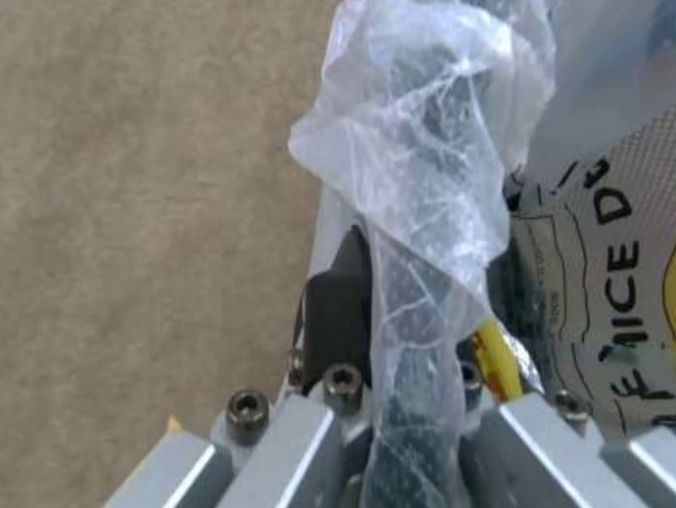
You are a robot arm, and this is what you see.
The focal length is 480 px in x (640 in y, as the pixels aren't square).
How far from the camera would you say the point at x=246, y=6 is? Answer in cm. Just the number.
52.2

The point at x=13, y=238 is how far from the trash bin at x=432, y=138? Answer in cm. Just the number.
41.2

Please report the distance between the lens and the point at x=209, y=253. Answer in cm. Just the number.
41.8

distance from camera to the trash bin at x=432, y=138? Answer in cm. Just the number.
10.3

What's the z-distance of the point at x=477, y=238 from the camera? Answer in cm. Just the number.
10.1

